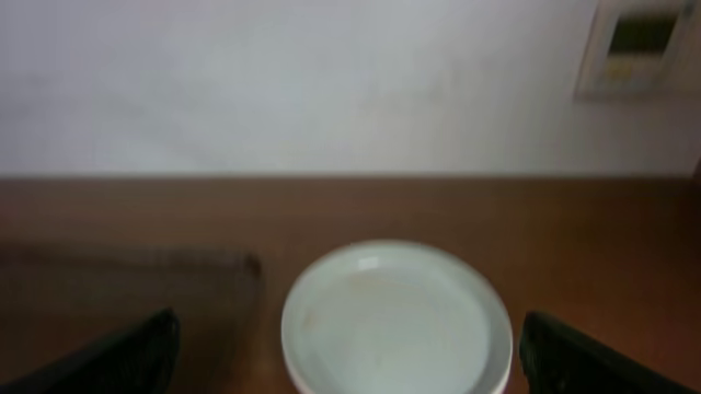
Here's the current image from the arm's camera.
From where the picture was taken, the spot at [569, 201] is about fifty-three centimetres away.
The scene depth at the spot at [71, 124] is sixty-one centimetres.
Relative to the camera, the spot at [70, 296] sits at a depth of thirty-six centimetres.
The spot at [110, 18] has a depth from the camera of fifty-three centimetres.
The distance from the camera to the spot at [345, 34] is fifty-three centimetres.
